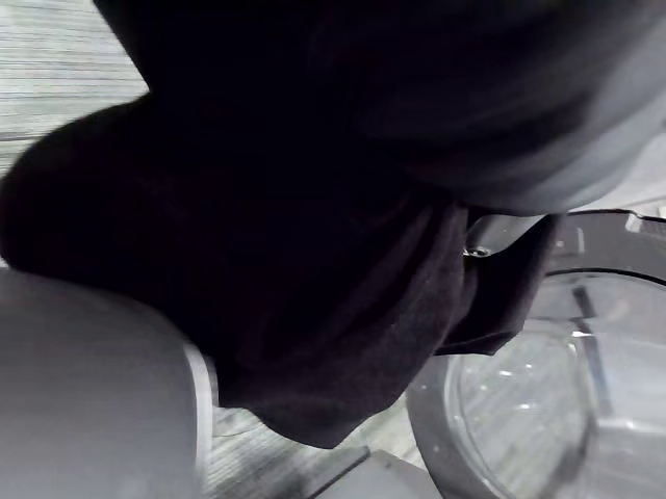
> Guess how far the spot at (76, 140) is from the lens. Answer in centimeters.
Looks like 10.1 cm.
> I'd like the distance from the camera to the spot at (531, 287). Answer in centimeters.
It's roughly 9.7 cm from the lens.
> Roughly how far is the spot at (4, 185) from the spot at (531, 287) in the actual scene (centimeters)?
I get 17.5 cm.
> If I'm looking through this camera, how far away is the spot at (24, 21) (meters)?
It's about 0.457 m away.
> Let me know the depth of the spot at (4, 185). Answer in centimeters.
I'd say 10.4 cm.
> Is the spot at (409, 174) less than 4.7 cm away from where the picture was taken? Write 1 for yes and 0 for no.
0
